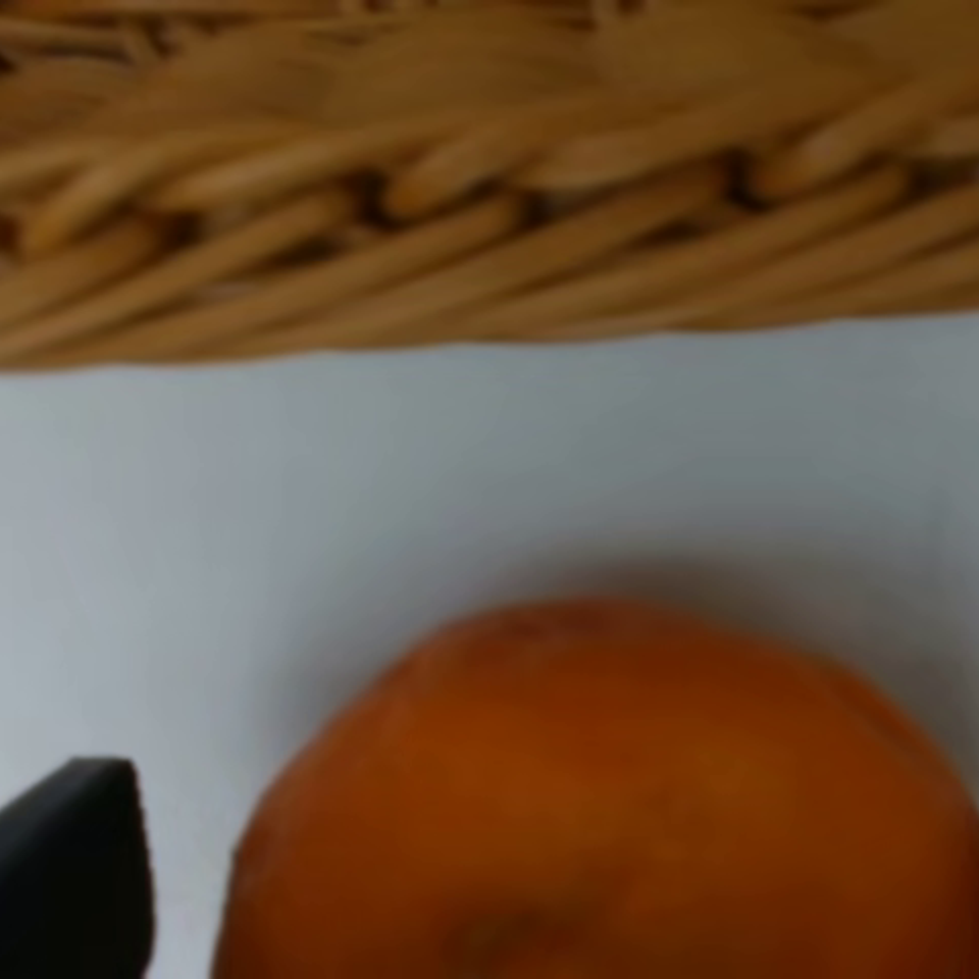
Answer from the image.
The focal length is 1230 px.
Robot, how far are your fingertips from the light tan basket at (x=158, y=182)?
2.8 inches.
